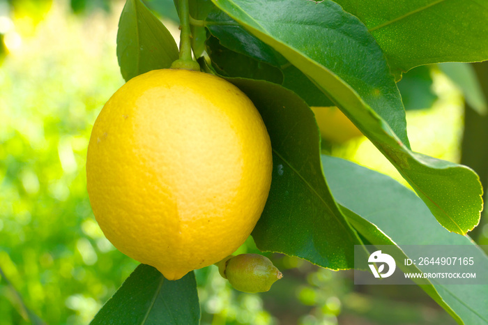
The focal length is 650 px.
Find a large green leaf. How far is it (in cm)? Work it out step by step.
Position in the image: (318, 40)
Endpoints: (215, 1), (399, 95)
Size in the image = √((399 − 215)² + (95 − 1)²) = 207 px
Actual size ≈ 7.4 cm
Depth = focal length × actual size ÷ size in the image = 650 × 7.4 ÷ 207 = 23.2 cm
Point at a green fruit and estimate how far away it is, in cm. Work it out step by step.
Position in the image: (249, 273)
Endpoints: (219, 267), (281, 277)
Size in the image = √((281 − 219)² + (277 − 267)²) = 63 px
Actual size ≈ 2.4 cm
Depth = focal length × actual size ÷ size in the image = 650 × 2.4 ÷ 63 = 24.8 cm
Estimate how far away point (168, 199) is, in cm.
22.8
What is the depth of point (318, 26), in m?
0.236
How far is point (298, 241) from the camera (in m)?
0.259
